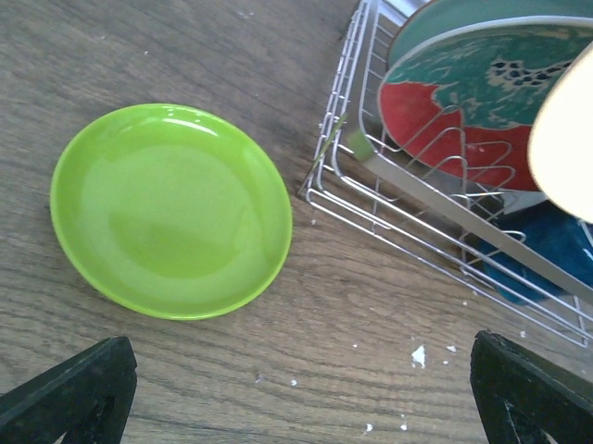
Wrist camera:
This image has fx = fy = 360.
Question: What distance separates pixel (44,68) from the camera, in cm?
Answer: 24.0 cm.

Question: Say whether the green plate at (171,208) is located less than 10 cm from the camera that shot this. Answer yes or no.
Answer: No.

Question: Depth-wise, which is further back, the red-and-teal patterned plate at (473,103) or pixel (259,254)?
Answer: The red-and-teal patterned plate at (473,103).

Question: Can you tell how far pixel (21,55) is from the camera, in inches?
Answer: 9.3 in.

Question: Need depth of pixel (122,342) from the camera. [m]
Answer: 0.089 m.

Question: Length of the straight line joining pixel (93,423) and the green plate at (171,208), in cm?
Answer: 18.1 cm.

